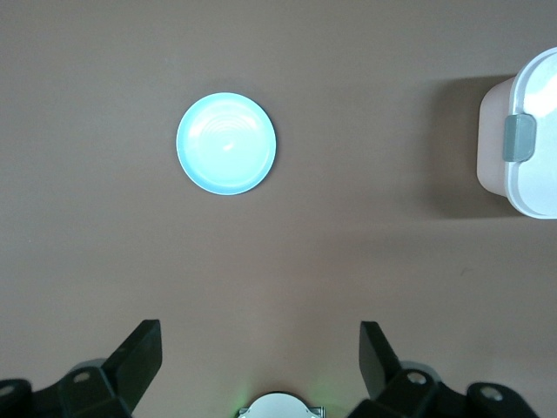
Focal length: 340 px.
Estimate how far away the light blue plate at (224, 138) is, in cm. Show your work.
Real size ≈ 18.4 cm
Edges: (226, 92), (226, 194)
Size in pixels = 194 - 92 = 102 px
Distance from the camera = focal length · real size / size in pixels = 340 · 18.4 / 102 = 61.3 cm
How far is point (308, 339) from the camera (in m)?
0.705
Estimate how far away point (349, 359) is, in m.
0.710
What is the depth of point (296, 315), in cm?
69.5
